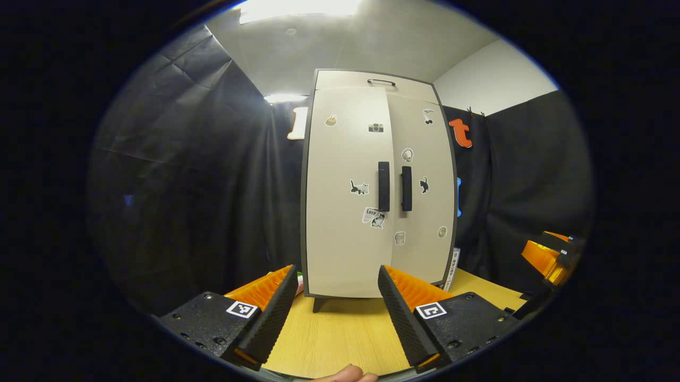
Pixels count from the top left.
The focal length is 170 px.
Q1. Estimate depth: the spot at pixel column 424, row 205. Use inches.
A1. 15.7 in.

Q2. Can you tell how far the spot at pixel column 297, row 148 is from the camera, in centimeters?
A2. 89.6 cm.

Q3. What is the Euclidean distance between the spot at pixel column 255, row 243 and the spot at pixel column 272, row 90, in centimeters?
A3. 107.6 cm.

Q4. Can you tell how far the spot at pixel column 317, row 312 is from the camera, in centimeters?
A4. 41.8 cm.

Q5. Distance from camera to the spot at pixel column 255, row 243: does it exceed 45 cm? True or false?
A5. True.

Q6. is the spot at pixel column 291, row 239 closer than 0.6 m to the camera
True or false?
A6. False.

